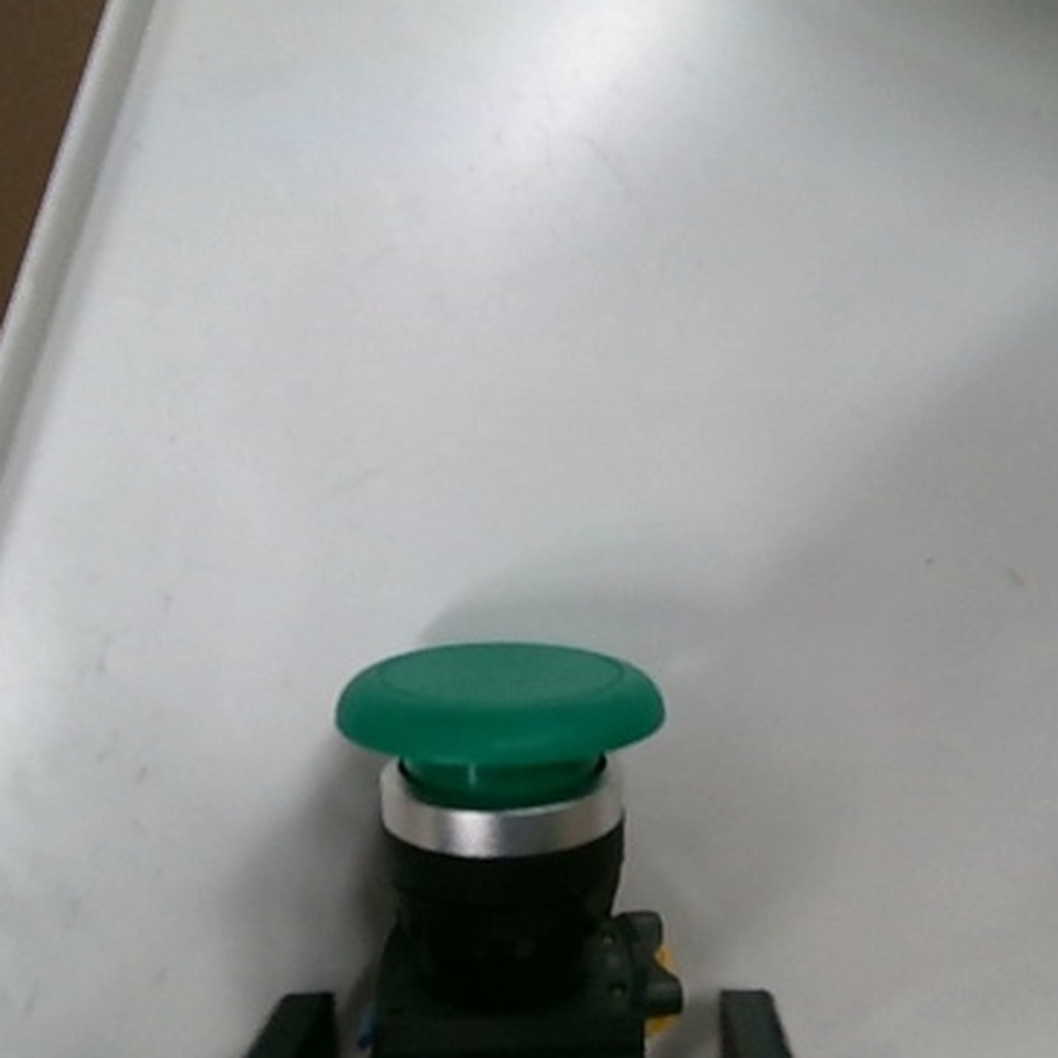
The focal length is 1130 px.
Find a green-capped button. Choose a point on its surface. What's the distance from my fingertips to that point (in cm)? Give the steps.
Where the fingertips would meet: at (527, 1047), depth ≈ 16.4 cm
Green-capped button: at (494, 727), depth ≈ 12.1 cm
Ahead = object depth - fingertip depth = 12.1 - 16.4 = -4.3 cm
Right of the fingertips ≈ -0.1 cm
Down from the fingertips ≈ -5.0 cm
Distance = √(ahead² + right² + down²) = √((-4.3)² + (-0.1)² + (-5.0)²) = 6.6 cm
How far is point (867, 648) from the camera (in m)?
0.157
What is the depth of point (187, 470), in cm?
14.5
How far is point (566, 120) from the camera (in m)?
0.142
